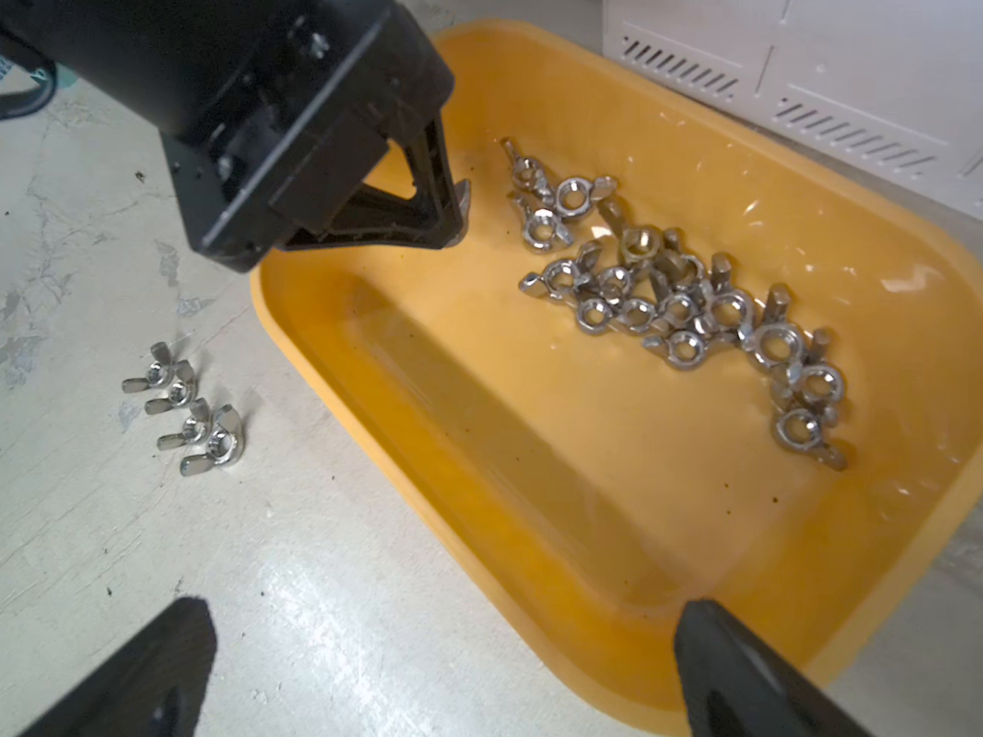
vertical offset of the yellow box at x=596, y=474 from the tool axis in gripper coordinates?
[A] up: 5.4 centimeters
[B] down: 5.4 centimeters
B

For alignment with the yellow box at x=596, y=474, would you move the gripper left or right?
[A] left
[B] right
B

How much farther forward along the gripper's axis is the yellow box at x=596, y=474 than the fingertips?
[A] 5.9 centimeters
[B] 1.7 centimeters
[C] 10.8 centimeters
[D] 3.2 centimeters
C

